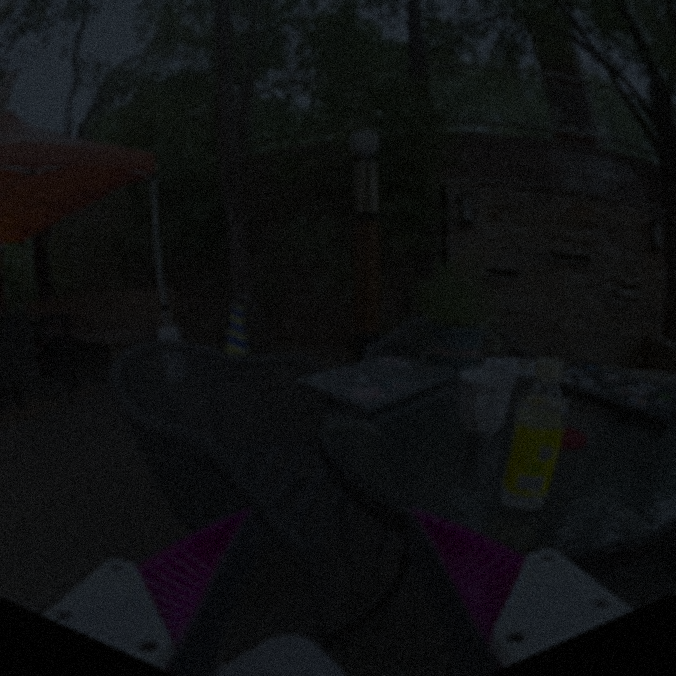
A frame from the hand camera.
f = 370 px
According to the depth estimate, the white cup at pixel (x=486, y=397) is 1.7 feet from the camera.
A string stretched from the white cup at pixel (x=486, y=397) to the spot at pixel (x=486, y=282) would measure 9.8 feet.
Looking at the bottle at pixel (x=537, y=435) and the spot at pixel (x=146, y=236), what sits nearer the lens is the bottle at pixel (x=537, y=435).
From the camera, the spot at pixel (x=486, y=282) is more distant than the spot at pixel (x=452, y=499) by 9.2 feet.
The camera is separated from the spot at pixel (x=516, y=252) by 10.1 feet.
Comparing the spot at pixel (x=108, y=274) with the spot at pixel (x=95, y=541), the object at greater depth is the spot at pixel (x=108, y=274).
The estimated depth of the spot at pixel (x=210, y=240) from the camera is 11.6 feet.
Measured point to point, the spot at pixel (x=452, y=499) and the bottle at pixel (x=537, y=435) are 0.4 feet apart.
